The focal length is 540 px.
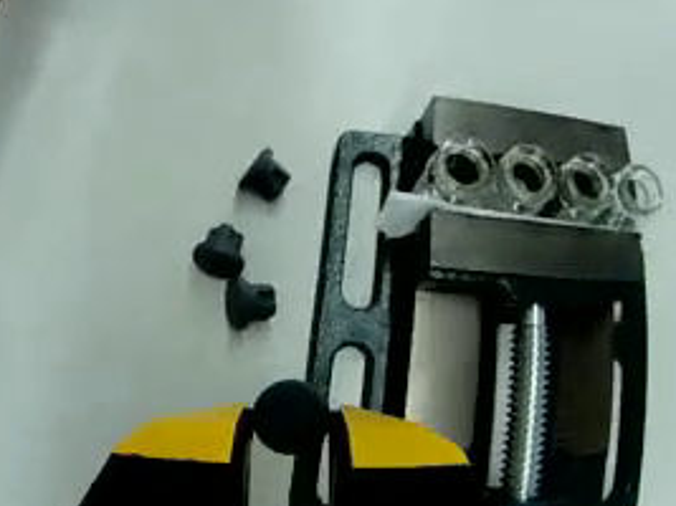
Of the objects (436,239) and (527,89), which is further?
(527,89)

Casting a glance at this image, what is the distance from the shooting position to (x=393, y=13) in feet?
0.774

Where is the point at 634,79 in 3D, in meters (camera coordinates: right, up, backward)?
(0.158, 0.083, -0.242)

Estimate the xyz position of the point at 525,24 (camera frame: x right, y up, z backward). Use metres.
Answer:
(0.098, 0.111, -0.243)

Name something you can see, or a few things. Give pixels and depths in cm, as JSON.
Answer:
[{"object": "black vise", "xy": [570, 350], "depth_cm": 16.8}]

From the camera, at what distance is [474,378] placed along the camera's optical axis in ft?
0.544

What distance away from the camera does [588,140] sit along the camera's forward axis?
177mm

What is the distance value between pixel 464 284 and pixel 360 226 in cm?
5.4

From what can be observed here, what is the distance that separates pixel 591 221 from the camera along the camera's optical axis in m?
0.165

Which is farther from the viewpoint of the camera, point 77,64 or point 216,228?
point 77,64

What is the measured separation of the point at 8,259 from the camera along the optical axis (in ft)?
0.609

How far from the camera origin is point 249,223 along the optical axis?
20.1 cm

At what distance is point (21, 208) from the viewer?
0.629 feet

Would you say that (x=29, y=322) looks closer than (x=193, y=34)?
Yes

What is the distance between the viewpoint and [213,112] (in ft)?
0.695

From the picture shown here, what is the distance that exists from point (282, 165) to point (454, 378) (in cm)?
10.4

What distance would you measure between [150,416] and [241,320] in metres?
0.049

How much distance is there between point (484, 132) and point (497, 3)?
0.383 ft
